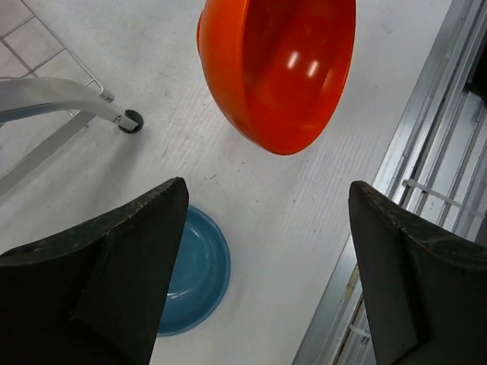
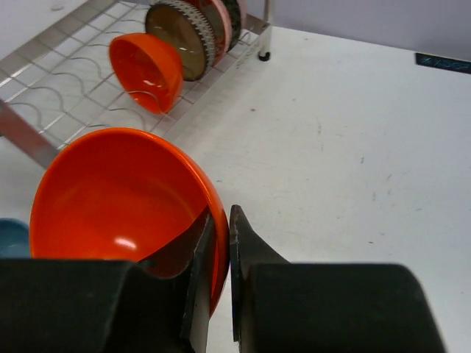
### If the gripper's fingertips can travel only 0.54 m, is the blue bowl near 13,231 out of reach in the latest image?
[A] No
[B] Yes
A

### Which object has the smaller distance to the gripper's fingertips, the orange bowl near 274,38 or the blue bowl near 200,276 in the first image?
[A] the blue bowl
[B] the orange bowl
B

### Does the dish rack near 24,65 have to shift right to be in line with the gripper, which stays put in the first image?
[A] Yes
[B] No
A

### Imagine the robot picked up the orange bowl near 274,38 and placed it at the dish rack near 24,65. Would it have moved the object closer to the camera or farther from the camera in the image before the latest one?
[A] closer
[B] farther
B

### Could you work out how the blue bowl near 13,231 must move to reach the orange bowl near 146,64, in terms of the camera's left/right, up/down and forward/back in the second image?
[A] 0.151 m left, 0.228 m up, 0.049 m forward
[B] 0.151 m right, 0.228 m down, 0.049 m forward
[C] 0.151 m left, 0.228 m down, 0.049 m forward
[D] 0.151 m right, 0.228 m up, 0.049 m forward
D

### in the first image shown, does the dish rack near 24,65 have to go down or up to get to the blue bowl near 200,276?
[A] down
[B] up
A

